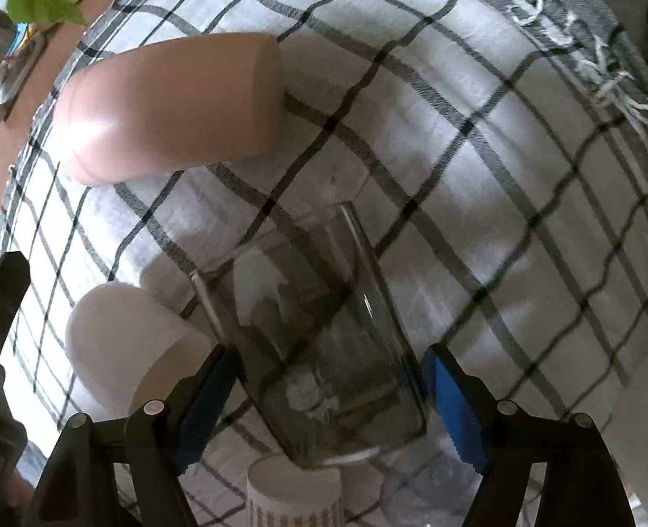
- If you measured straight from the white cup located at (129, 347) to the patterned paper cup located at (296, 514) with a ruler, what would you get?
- 10.7 cm
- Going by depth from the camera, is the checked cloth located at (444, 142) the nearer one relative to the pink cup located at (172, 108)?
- no
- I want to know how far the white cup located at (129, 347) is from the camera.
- 9.8 cm
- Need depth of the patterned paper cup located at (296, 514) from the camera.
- 10.1 cm
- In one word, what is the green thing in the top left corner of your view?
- Leaf
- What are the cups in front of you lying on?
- A black and white checked cloth
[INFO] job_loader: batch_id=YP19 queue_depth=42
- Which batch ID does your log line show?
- The batch ID in the log line is YP19.
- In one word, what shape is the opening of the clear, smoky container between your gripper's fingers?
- Square
